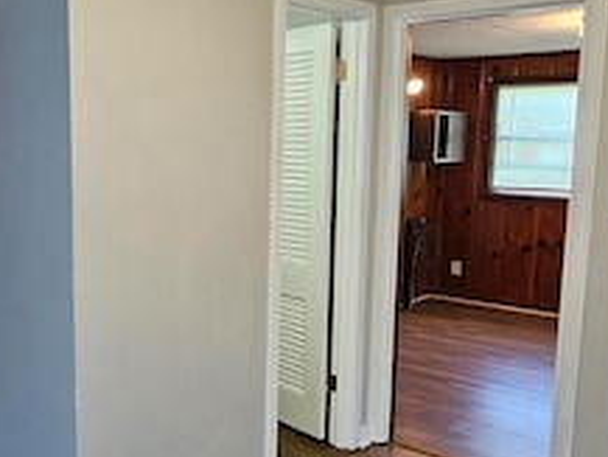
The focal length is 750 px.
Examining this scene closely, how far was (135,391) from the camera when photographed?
2353 mm

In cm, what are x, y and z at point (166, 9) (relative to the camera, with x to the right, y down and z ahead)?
(-43, -67, 231)

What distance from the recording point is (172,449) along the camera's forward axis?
2.53 m

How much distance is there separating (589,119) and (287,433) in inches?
77.1

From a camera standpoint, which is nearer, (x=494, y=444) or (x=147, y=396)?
(x=147, y=396)

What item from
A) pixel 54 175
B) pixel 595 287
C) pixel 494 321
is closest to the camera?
pixel 54 175

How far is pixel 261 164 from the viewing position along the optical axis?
277 centimetres

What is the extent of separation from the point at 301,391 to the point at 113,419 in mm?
1481

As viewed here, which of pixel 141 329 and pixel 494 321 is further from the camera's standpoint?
pixel 494 321

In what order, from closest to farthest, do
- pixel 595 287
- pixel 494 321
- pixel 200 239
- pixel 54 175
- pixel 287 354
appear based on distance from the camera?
pixel 54 175 → pixel 200 239 → pixel 595 287 → pixel 287 354 → pixel 494 321

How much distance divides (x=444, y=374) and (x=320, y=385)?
148 cm

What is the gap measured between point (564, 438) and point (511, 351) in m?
2.29

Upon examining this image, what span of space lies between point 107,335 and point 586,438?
1937 mm

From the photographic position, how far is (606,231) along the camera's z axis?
296cm

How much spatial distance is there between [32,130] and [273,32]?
0.99 metres

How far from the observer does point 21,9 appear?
2165 mm

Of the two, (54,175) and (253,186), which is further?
(253,186)

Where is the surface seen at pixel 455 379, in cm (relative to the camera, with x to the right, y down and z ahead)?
(88, 92, 468)

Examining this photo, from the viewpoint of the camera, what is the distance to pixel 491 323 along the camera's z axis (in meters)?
6.20

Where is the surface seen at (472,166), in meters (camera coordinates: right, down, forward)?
(1.45, -0.54, 7.02)

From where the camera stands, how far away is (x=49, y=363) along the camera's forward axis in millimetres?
2219

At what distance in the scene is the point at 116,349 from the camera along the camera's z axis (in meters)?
2.26

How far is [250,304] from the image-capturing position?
280 centimetres
